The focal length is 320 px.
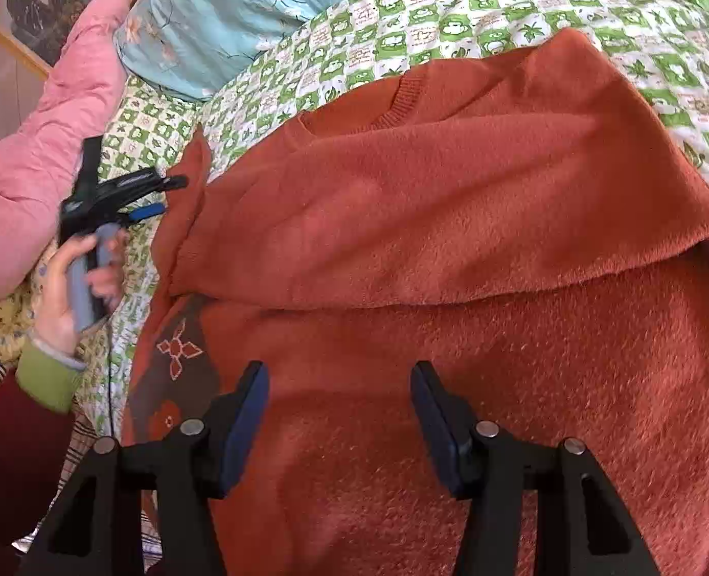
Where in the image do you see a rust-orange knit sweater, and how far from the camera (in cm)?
(443,216), 16.9 cm

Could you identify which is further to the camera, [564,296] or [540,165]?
[540,165]

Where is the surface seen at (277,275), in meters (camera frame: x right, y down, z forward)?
(-0.055, -0.009, 0.221)

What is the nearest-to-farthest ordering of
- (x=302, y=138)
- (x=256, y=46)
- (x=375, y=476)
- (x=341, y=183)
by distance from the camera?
(x=375, y=476) < (x=341, y=183) < (x=302, y=138) < (x=256, y=46)

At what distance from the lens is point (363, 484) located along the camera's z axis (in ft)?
0.393

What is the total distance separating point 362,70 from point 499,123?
22.1cm

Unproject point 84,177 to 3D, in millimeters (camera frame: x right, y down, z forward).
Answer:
(-282, -118, 226)

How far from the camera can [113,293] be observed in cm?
24.8

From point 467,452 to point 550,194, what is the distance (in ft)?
0.422

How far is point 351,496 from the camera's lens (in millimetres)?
119

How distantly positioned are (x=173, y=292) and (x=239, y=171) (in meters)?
0.154

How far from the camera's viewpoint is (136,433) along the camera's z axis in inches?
9.44

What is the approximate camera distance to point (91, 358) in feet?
1.435

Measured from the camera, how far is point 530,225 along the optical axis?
0.439 feet

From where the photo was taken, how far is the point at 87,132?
446 mm

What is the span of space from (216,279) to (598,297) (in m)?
0.248

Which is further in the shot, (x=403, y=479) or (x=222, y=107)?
(x=222, y=107)

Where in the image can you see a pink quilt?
(35, 165)

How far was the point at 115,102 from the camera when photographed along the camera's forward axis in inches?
18.59
